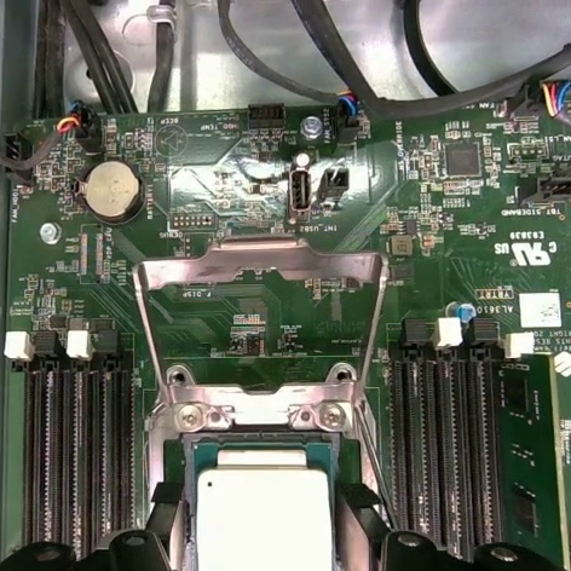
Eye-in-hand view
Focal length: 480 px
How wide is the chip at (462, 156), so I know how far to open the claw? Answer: approx. 1.2 centimeters
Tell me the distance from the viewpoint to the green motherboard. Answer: approx. 16.4 centimeters
